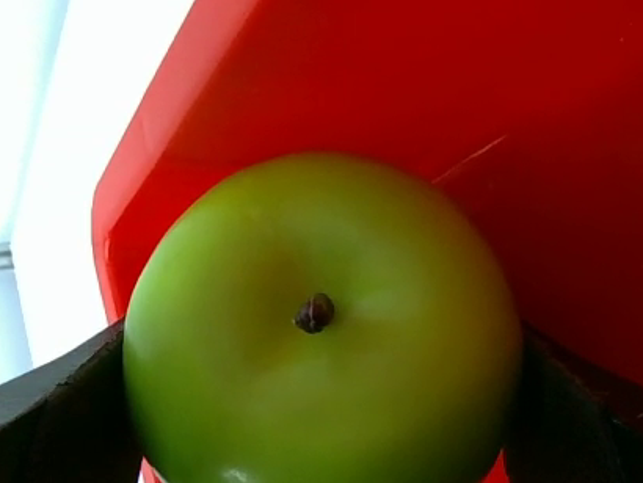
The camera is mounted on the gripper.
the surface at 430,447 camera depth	9 centimetres.
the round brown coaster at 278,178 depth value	Not visible.
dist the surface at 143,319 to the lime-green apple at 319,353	3 centimetres.
